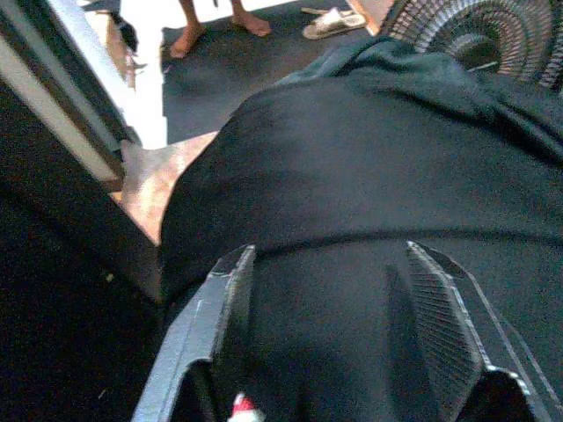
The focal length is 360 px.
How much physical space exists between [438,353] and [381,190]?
83mm

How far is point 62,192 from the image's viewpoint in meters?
0.28

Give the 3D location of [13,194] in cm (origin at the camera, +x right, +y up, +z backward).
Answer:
(-16.8, 1.0, -22.2)

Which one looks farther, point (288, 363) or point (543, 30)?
point (543, 30)

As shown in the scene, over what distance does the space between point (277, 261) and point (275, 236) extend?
0.040ft

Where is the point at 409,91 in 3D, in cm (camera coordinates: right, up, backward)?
(7.1, 6.7, -20.2)

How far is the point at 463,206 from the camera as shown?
0.15 metres

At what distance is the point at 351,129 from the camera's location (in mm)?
187

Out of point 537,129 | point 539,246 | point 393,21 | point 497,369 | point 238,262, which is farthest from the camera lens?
point 393,21

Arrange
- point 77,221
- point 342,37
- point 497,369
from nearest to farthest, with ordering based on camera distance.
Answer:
point 497,369 < point 77,221 < point 342,37

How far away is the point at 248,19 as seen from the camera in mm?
1197

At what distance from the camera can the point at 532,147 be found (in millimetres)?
180

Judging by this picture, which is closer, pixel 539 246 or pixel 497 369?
pixel 497 369

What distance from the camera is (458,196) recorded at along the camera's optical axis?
151 millimetres

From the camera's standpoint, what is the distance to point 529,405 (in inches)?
2.53

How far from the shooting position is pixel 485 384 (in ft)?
0.22

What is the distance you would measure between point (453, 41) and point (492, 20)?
0.06 meters

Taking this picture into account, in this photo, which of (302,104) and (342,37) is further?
(342,37)

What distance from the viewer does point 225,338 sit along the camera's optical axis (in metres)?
0.08

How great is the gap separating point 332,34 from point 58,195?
1.10 meters

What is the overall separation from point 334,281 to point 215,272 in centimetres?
5.0

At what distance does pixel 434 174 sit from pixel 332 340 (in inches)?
3.57

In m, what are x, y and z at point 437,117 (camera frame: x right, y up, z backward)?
(0.083, 0.050, -0.191)
